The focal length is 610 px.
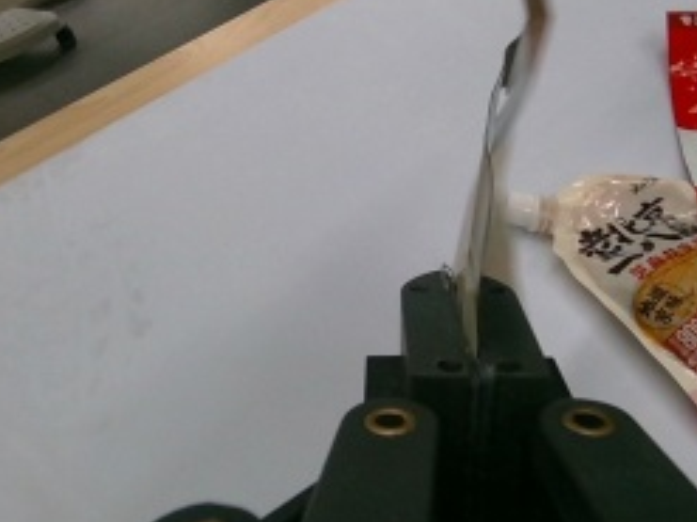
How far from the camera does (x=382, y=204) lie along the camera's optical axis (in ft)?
1.184

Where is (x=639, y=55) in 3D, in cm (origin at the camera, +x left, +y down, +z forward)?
(-20.1, -14.2, 41.5)

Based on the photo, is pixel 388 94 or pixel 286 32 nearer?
pixel 388 94

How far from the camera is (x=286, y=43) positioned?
494mm

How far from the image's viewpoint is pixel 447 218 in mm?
346

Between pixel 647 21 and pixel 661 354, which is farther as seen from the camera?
pixel 647 21

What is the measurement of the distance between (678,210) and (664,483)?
30.0cm

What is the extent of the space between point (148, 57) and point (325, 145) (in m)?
1.505

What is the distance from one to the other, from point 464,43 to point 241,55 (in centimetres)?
17.3

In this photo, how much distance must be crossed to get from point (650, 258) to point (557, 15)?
254 mm

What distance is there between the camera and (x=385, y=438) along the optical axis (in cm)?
7.0

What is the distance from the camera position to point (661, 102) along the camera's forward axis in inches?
14.92

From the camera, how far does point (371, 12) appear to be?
0.504 m

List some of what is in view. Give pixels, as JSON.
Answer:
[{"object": "pouch", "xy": [489, 187]}]

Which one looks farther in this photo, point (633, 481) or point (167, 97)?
point (167, 97)

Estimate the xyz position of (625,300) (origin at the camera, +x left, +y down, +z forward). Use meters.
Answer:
(-0.130, 0.019, 0.279)

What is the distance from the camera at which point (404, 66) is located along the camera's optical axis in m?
0.448

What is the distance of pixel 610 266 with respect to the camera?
0.292 m
